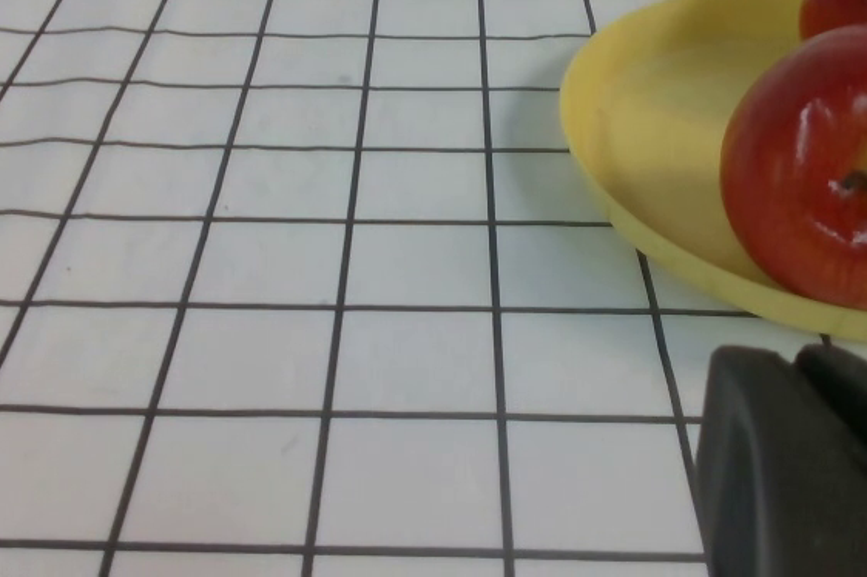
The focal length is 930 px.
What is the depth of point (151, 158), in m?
0.348
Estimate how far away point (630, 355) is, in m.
0.273
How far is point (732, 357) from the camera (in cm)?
10.8
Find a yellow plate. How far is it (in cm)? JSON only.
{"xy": [653, 90], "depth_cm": 37.0}
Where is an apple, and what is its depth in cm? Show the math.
Position in the image: (821, 153)
Endpoints: (820, 34), (820, 300)
Size in the image = 300 - 34 = 266 px
Real size ~ 7.4 cm
Depth = focal length * real size / size in the image = 930 * 7.4 / 266 = 25.9 cm
